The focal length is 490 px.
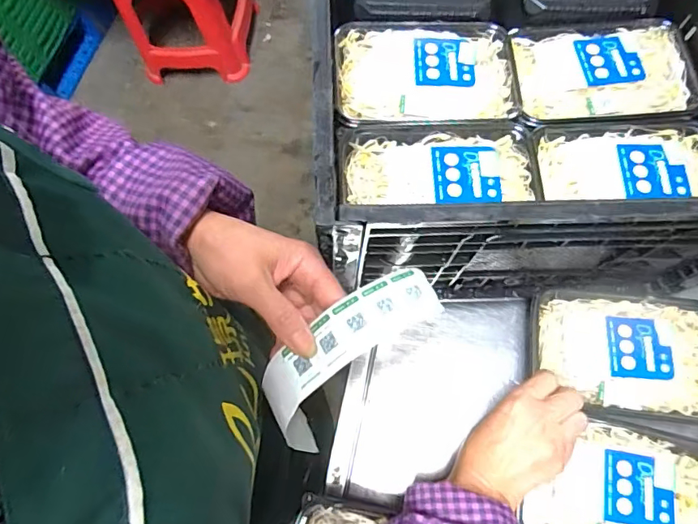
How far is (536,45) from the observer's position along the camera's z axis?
0.514 metres

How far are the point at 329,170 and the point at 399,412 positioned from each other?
335 mm

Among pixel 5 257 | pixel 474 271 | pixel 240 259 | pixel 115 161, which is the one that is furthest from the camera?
pixel 474 271

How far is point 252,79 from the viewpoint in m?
1.617

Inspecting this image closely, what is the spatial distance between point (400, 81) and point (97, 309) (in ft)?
1.185

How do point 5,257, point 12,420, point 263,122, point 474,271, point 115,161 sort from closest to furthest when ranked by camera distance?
point 12,420
point 5,257
point 115,161
point 474,271
point 263,122

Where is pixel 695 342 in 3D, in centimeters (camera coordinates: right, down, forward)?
(35.3, 8.2, 49.6)

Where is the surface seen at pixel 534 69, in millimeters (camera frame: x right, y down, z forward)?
(193, -200, 506)

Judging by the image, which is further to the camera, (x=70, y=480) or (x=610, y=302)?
(x=610, y=302)

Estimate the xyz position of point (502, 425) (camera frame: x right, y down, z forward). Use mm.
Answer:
(132, 141, 420)

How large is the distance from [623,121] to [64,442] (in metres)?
0.516

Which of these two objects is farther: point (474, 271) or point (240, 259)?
point (474, 271)

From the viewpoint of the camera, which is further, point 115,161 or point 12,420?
point 115,161

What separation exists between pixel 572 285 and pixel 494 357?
0.119 meters

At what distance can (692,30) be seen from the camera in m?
0.507

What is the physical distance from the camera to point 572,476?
17.62 inches

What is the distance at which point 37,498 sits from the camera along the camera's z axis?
167 millimetres

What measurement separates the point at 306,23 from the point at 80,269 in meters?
1.634

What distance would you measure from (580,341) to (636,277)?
0.094m

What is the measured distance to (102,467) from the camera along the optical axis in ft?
0.609

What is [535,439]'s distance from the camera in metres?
0.408

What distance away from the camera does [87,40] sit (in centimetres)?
168.1

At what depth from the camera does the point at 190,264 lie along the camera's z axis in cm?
34.1
